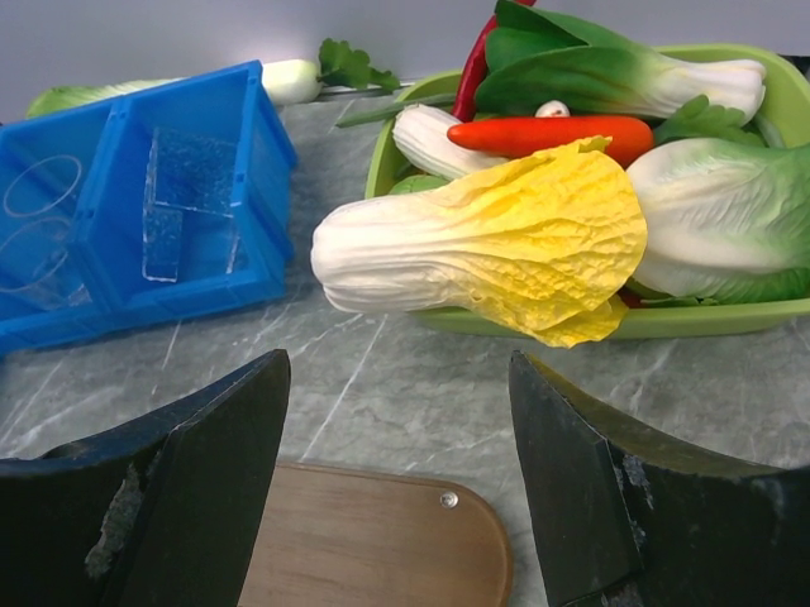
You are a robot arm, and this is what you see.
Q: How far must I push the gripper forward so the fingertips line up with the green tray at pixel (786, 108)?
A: 30.5 centimeters.
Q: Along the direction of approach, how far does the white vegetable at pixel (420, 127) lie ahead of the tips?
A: 30.8 centimeters.
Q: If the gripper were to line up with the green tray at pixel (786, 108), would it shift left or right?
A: Right.
